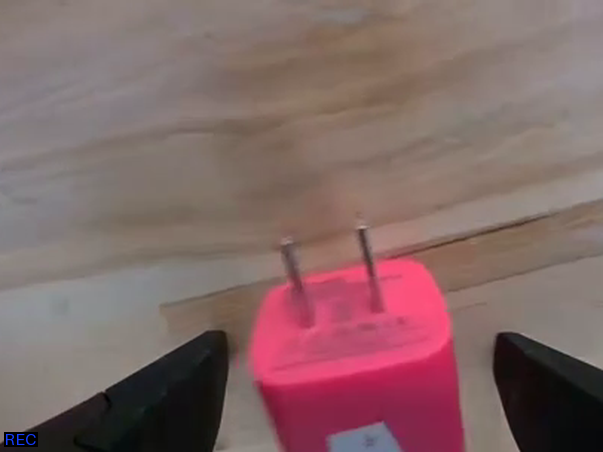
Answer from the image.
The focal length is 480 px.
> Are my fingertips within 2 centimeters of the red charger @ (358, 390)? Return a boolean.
False
